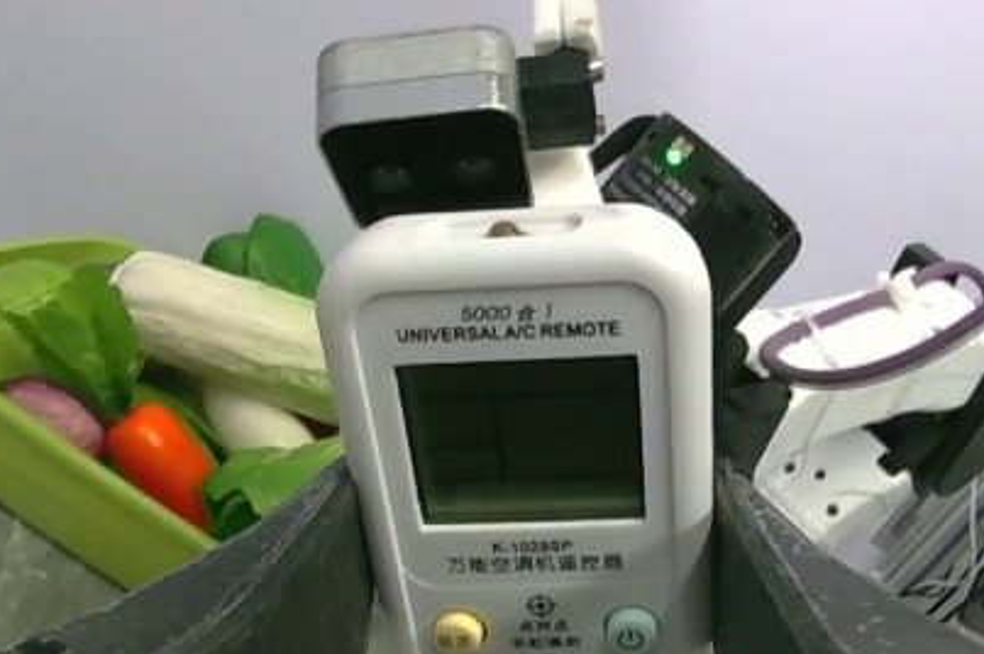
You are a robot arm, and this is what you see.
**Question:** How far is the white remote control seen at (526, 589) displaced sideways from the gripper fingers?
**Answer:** Left by 0.003 m

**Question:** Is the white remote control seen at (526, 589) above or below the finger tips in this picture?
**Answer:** Below

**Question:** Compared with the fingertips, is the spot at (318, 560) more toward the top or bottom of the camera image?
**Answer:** Bottom

